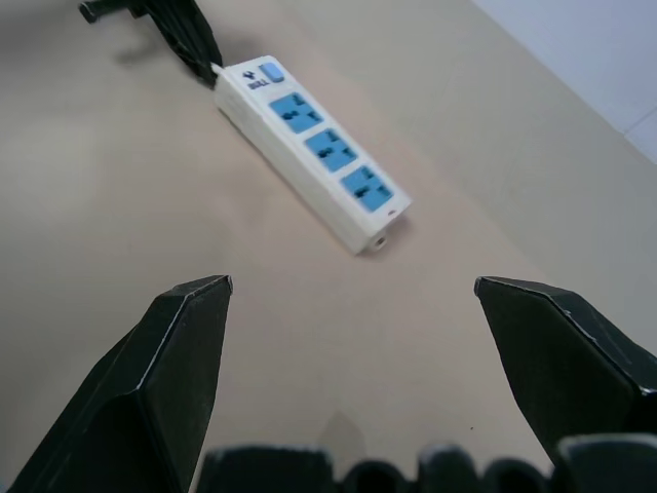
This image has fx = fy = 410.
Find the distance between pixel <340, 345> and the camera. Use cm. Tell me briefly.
It's 25.5 cm away.
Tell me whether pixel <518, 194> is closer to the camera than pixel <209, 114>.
nope
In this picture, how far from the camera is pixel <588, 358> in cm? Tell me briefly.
6.4 cm from the camera.
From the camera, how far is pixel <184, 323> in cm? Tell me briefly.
7.1 cm, roughly.
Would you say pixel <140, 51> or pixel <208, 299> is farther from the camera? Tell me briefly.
Pixel <140, 51> is farther.
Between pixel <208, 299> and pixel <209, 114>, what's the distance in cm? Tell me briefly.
About 26.0 cm, straight-line.
